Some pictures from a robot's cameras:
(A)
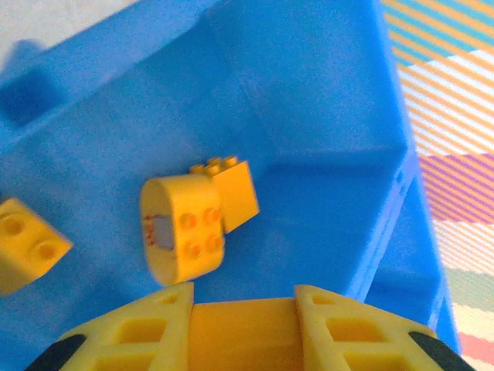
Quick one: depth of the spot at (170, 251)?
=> Its depth is about 16.6 centimetres.
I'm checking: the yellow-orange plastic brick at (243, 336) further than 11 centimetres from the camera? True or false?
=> False
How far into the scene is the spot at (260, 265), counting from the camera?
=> That's 18.8 centimetres.
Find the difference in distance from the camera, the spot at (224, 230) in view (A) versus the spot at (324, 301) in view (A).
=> By about 11.4 centimetres.
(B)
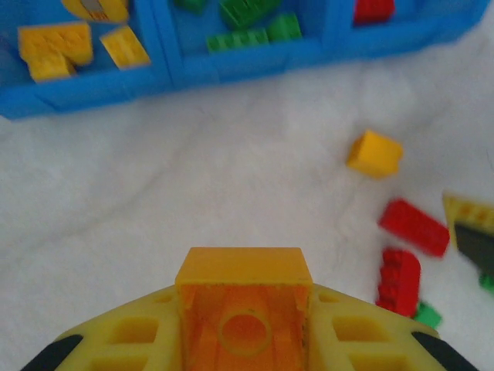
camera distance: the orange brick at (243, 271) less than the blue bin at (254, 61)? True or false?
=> True
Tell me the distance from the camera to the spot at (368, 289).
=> That's 29.7 centimetres.
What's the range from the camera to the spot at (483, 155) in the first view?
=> Its depth is about 24.0 centimetres.
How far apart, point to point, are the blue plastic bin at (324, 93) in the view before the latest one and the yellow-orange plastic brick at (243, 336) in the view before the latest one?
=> That's roughly 16.6 centimetres.
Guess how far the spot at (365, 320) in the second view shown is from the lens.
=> That's 6.7 centimetres.
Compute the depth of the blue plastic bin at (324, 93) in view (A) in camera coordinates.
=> Roughly 20.1 centimetres.
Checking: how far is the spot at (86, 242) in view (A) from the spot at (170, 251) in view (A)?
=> It's about 4.6 centimetres.
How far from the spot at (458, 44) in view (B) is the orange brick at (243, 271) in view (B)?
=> Estimated: 42.1 centimetres.
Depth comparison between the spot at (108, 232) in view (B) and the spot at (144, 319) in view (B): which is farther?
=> The spot at (108, 232) in view (B) is farther.
